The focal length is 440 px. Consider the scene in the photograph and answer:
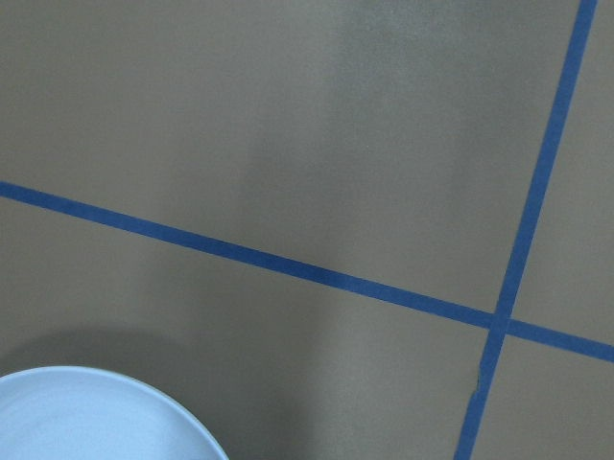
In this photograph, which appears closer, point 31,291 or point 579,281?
point 579,281

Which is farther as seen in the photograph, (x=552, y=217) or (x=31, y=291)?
(x=31, y=291)

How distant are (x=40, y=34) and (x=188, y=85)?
10.5 centimetres

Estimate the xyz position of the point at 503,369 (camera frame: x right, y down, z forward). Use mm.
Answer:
(120, 87, 273)

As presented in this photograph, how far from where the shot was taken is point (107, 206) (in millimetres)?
287

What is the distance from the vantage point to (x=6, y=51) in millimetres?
291

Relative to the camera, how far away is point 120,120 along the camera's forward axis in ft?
0.940

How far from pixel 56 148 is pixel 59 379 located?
0.146 meters

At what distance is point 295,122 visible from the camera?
11.02 inches

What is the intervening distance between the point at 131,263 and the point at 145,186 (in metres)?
0.050

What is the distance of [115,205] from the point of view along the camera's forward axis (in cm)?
28.7

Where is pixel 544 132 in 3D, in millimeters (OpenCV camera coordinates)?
(144, -59, 270)

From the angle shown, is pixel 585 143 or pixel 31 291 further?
pixel 31 291

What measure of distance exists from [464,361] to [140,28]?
29.5 cm

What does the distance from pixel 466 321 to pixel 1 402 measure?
292 mm

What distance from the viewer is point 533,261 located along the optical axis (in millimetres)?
272

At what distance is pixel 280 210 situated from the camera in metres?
0.281

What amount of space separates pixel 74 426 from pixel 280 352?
0.140 metres

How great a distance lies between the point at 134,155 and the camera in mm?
286

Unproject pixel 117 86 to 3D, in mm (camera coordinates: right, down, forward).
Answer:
(-123, -92, 286)

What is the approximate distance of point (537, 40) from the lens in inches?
10.64
